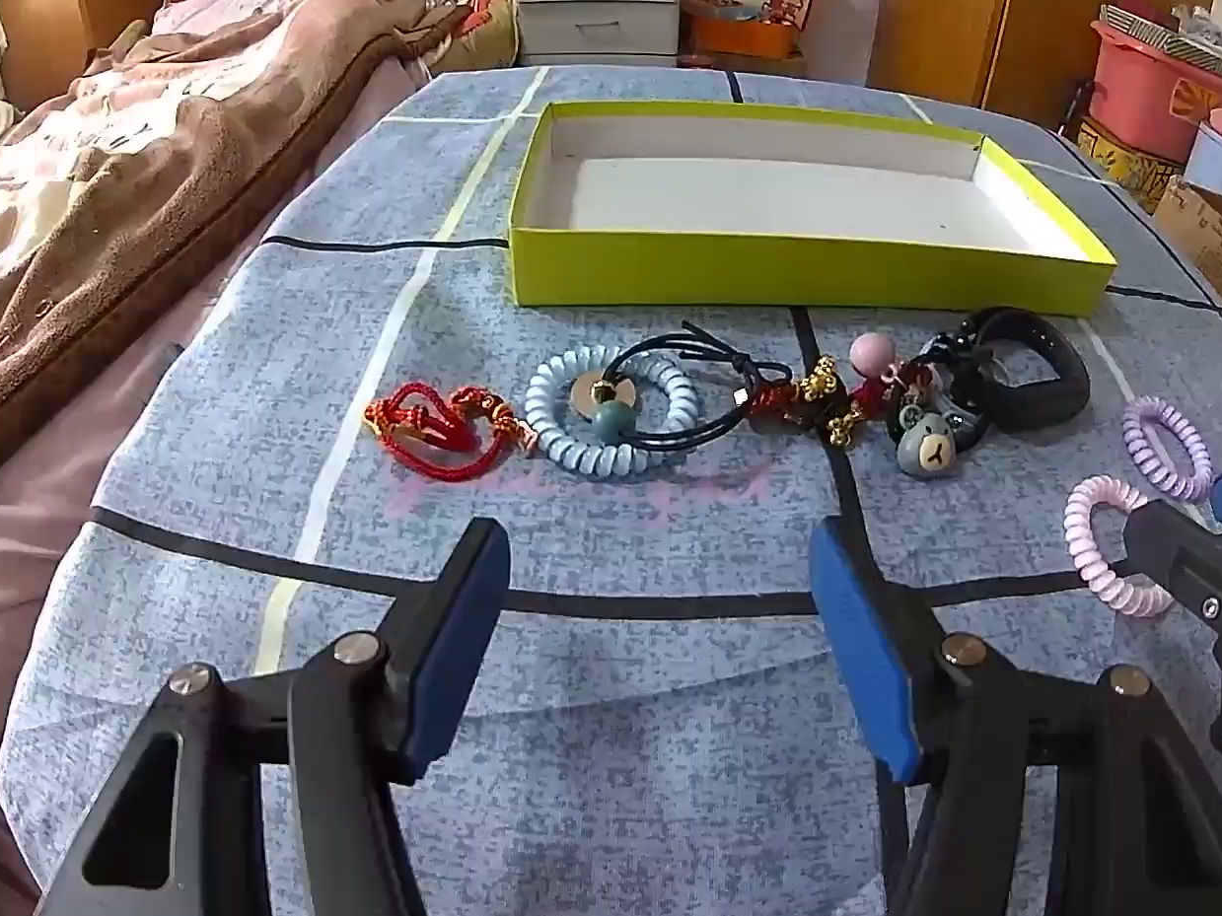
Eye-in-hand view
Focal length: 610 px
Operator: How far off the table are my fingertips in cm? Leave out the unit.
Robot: 2.7
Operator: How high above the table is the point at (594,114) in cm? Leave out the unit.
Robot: 2.2
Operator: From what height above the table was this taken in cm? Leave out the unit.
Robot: 14.3
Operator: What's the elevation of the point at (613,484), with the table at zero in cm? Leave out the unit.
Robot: 0.0
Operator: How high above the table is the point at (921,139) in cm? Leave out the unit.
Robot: 2.3
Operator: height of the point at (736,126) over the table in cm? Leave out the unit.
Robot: 1.8
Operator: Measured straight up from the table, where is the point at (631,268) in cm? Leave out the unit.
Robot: 1.7
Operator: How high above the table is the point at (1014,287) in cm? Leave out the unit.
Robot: 1.5
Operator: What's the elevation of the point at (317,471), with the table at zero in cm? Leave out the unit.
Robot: 0.0
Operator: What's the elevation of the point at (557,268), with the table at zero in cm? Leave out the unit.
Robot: 1.7
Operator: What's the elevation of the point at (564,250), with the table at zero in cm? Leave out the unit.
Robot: 2.5
